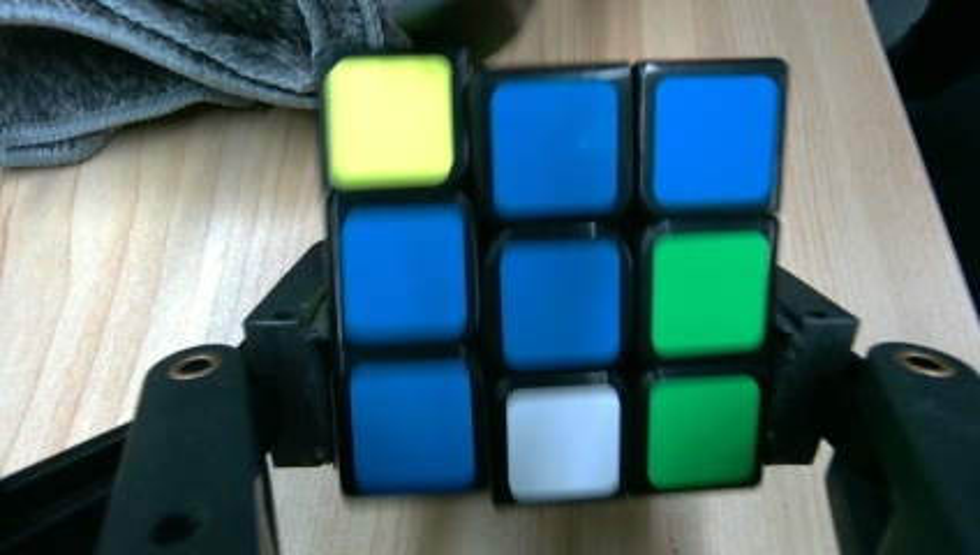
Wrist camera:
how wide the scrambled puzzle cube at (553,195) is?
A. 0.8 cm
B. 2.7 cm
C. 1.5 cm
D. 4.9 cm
D. 4.9 cm
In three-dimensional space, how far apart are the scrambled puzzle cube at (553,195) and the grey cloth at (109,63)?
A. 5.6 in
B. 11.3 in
A. 5.6 in
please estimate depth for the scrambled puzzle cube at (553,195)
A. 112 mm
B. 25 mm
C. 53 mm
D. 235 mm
C. 53 mm
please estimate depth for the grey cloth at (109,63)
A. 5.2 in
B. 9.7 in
A. 5.2 in
